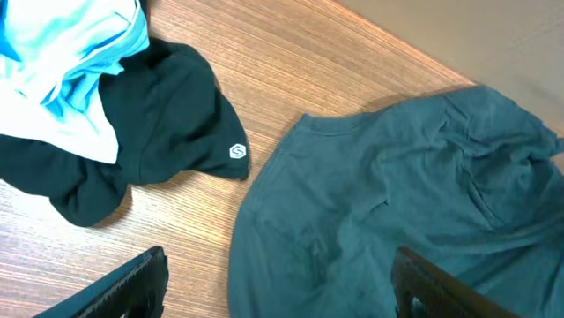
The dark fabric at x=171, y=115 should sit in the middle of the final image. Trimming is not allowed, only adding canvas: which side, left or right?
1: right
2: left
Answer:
2
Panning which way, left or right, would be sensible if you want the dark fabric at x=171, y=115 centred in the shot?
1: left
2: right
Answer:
1
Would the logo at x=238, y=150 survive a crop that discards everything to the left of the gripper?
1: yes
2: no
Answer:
2
